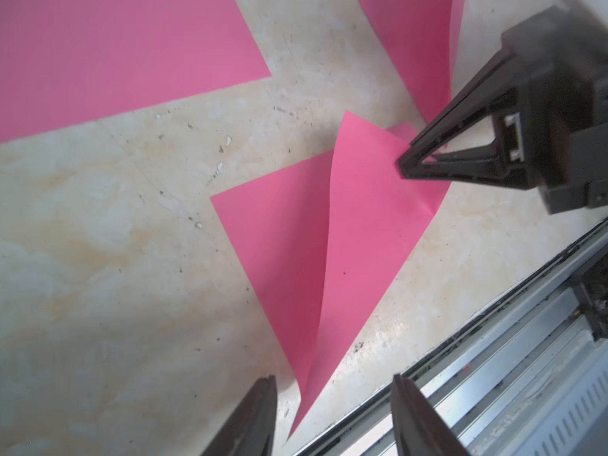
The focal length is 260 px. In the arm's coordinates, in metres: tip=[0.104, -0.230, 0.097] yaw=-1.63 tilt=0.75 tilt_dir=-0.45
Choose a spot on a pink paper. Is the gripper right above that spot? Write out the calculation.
Pink paper: pixel (326, 224)
Going straight down, the gripper lands at: (283, 342)
Gap right in the image ≈ 0.032 m
Gap up in the image ≈ 0.081 m
Image right, in the arm's axes = (cos(yaw), sin(yaw)) = (cos(-1.63), sin(-1.63)) = (-0.059, -0.998)
Image up, in the arm's axes = (-sin(yaw), cos(yaw)) = (0.998, -0.059)
Move = gap right × image right + gap up × image up = 0.032 × (-0.059, -0.998) + 0.081 × (0.998, -0.059) = (0.079, -0.037) m
New position = tip + move = (0.104, -0.230) + (0.079, -0.037) = (0.183, -0.267) m
Distance to move = √(0.079² + (-0.037)²) = 0.087 m
Lined up (within 0.02 m)? 0.087 ≥ 0.02, so no
